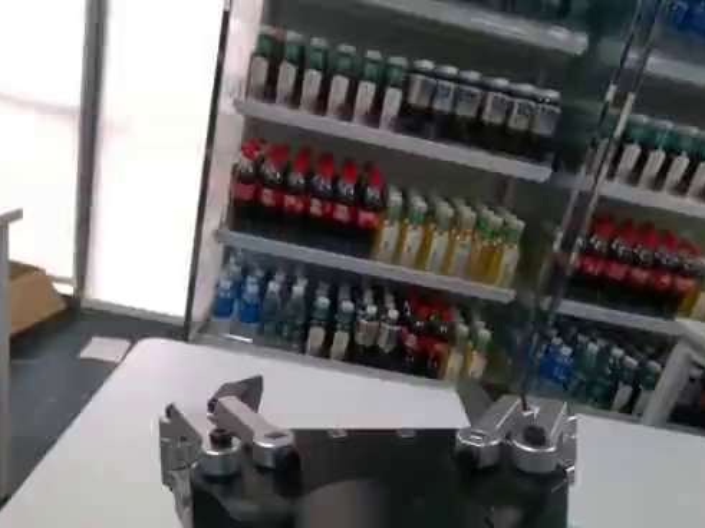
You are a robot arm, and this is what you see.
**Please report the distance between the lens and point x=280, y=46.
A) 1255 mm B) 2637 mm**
A)

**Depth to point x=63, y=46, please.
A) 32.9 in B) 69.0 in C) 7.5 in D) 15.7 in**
B)

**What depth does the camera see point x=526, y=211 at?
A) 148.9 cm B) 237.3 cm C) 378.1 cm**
A)

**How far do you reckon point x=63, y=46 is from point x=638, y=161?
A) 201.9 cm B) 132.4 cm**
A)

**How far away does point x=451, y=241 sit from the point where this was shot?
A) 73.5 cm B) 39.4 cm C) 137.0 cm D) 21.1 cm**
C)

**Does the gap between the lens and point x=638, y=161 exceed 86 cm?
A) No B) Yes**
B)

